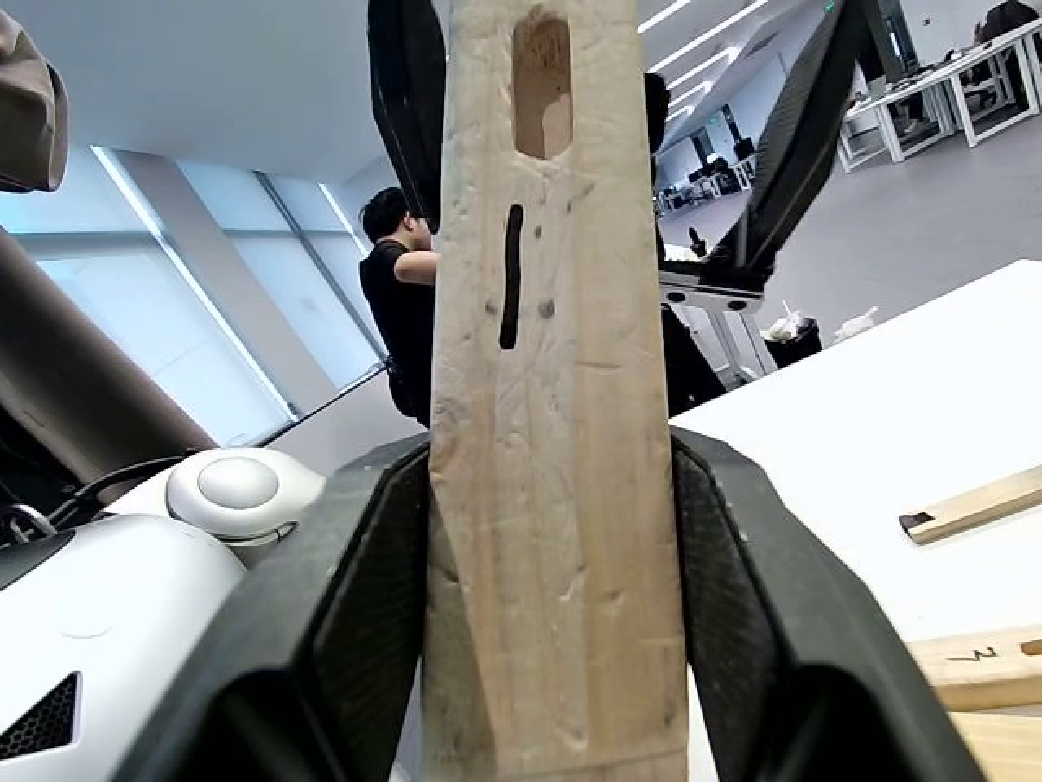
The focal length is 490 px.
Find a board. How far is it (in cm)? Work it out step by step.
Location: (556, 634)
Endpoints: (433, 391), (663, 391)
Size in the image = 663 - 433 = 230 px
Physical size: about 3.9 cm
Depth = focal length * physical size / size in the image = 490 * 3.9 / 230 = 8.3 cm
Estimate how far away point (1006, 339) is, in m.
0.539
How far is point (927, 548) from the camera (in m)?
0.374
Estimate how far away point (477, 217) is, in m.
0.088
